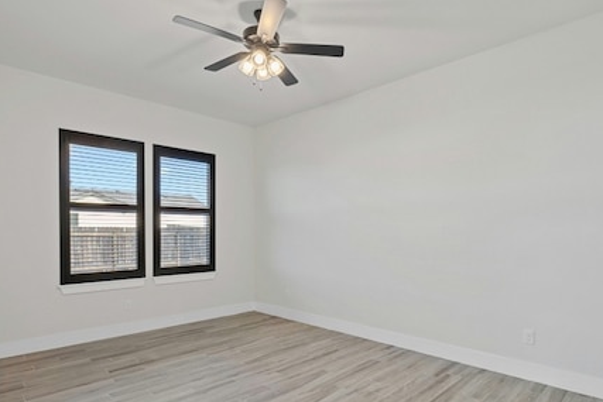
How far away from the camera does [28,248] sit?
3840 millimetres

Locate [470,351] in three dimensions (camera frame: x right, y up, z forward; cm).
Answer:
(156, -139, 312)

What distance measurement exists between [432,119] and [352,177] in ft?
3.72

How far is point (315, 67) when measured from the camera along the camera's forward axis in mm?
3616

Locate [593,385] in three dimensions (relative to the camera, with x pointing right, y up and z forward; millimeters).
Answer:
(2161, -1366, 2433)

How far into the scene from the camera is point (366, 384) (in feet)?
9.11

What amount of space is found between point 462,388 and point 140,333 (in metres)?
3.59

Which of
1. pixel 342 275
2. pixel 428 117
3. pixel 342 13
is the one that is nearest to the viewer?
pixel 342 13

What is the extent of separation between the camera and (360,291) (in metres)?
4.11

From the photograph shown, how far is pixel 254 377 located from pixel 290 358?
0.50 meters

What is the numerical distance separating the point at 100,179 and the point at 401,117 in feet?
11.3

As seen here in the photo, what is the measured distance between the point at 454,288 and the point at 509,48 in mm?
2153

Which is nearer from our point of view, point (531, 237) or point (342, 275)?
point (531, 237)

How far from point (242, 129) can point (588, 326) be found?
478cm

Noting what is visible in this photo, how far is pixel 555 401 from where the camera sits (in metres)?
2.39

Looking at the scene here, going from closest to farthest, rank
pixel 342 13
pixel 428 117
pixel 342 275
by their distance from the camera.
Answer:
pixel 342 13
pixel 428 117
pixel 342 275

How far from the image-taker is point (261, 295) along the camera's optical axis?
17.8ft

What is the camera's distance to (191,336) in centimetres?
418

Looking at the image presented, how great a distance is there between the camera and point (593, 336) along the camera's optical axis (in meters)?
2.47

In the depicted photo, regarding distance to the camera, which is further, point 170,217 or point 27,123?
point 170,217

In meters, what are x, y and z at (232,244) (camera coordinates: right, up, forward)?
(-1.00, -0.67, 5.42)

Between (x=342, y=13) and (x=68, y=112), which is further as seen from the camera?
(x=68, y=112)

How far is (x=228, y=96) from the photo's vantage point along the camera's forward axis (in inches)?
176
